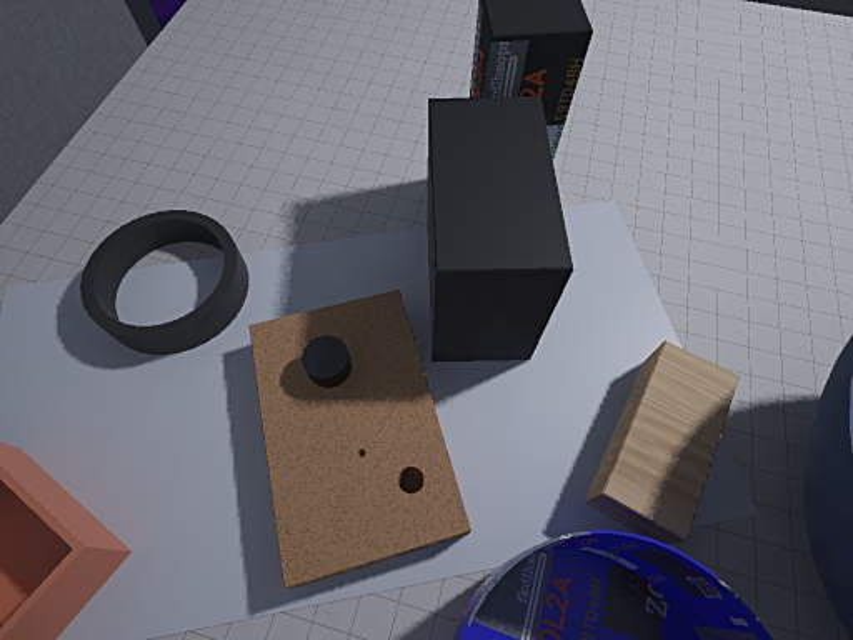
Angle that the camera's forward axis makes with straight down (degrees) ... 27
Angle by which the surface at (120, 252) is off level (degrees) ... 89
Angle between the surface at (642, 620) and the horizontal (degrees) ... 0
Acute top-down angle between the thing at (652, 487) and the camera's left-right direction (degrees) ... 59
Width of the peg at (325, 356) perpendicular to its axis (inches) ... 1
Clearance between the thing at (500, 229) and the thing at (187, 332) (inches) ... 5
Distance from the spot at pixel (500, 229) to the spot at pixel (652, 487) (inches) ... 6
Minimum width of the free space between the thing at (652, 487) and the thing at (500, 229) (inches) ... 2
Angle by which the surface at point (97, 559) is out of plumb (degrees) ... 0
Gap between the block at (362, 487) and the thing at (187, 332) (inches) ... 1
